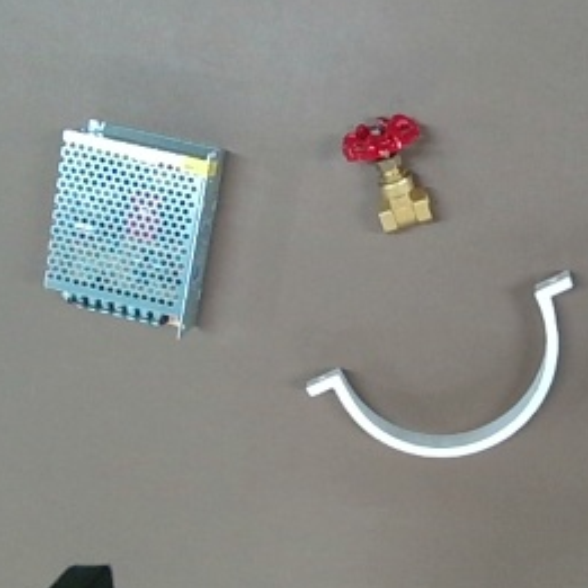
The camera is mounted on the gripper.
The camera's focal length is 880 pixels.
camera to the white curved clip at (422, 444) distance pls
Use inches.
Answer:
24.4
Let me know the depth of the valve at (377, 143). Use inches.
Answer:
21.9
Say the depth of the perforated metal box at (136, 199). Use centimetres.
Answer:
58.2
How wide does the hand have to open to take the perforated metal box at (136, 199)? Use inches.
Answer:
4.1
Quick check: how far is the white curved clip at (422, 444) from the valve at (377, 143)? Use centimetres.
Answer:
21.5
